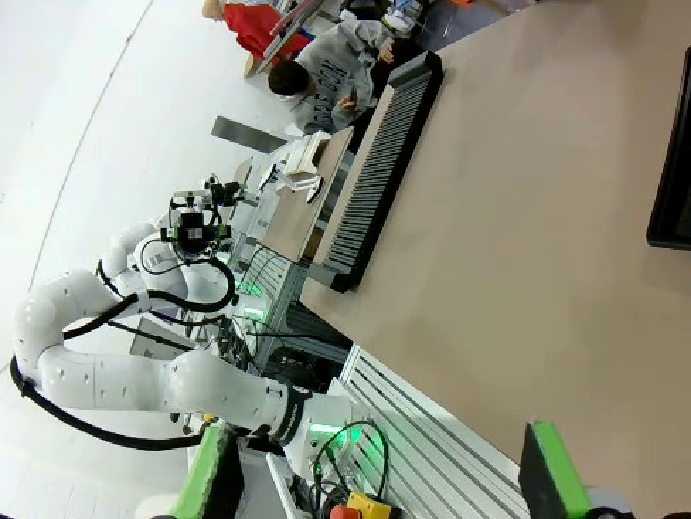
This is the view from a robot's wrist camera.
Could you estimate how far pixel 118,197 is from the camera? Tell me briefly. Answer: The camera is 4960mm from pixel 118,197.
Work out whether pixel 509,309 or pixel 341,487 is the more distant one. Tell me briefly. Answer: Pixel 341,487 is the more distant one.
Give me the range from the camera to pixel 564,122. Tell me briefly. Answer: 532mm from the camera.
